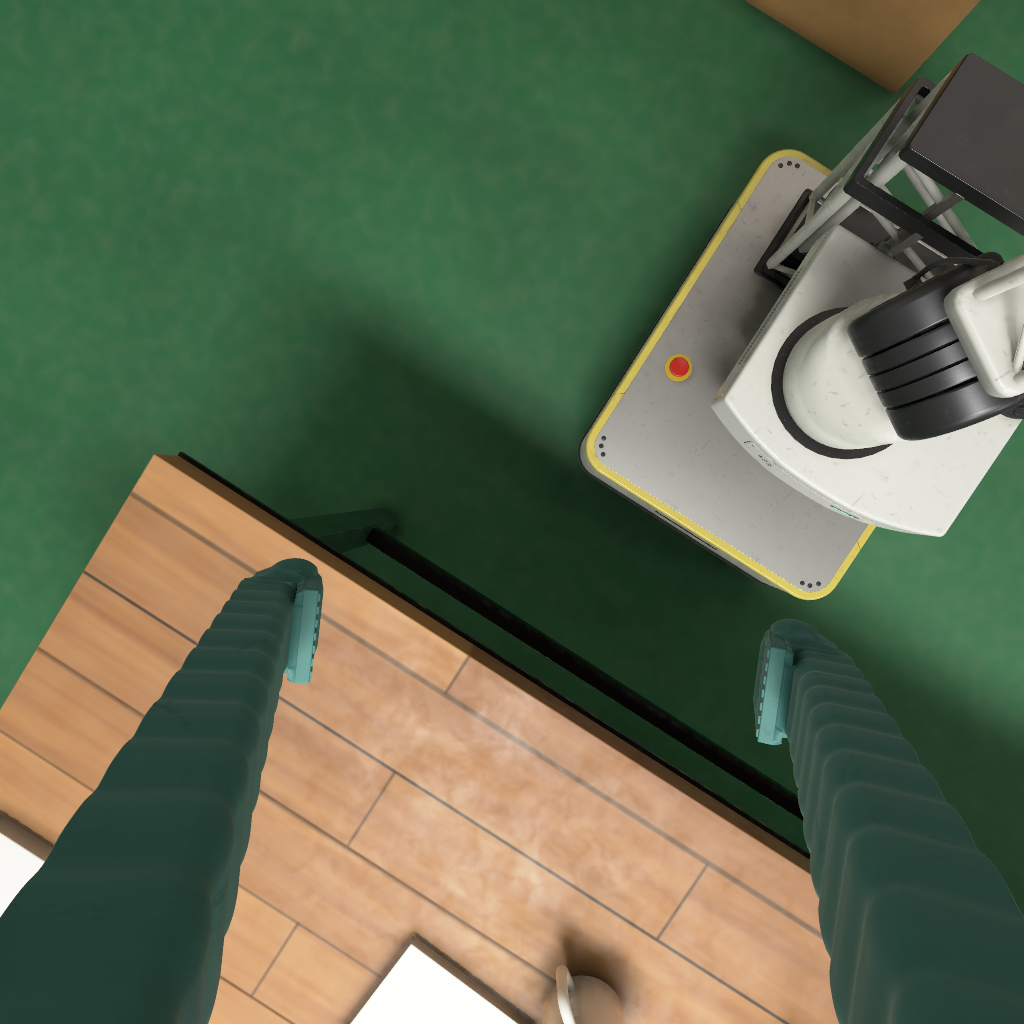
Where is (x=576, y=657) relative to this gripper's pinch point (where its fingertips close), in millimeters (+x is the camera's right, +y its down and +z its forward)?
(108, 211, 928)

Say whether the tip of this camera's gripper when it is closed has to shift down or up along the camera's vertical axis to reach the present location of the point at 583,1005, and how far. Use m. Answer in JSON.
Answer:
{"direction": "down", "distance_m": 0.439}

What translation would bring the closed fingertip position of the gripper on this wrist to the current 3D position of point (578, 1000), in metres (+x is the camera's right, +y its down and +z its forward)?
(0.057, 0.439, 0.377)

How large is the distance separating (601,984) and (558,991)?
3.24 inches

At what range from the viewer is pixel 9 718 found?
72.6 cm

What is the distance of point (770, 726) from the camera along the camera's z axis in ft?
0.830

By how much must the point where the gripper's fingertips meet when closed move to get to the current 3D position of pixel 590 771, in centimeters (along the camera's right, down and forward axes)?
(7.2, 21.8, 40.8)

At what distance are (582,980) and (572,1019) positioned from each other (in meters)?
0.074

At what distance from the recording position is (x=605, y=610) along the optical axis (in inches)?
57.87

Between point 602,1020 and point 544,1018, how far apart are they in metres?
0.071

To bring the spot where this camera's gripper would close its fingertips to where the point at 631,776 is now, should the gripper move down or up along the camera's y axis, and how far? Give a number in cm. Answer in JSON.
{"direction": "down", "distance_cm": 22.3}

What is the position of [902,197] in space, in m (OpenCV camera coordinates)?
(0.833, -0.671, 1.417)

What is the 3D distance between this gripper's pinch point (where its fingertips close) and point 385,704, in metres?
0.463

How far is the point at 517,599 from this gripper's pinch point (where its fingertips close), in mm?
1186

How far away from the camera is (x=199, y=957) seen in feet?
0.248

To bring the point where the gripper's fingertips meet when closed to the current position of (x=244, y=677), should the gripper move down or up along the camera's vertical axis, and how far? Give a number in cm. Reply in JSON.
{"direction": "up", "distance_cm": 1.9}

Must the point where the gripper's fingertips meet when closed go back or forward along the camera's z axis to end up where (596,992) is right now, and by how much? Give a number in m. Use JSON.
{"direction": "forward", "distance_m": 0.390}

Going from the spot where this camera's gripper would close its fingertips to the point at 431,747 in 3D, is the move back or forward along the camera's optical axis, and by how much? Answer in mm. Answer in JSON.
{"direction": "forward", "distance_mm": 413}

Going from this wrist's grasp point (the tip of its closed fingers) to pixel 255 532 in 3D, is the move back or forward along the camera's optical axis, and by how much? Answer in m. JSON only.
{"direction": "forward", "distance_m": 0.411}

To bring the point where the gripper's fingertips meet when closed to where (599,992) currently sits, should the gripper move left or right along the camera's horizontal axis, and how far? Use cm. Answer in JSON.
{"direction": "right", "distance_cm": 8.0}
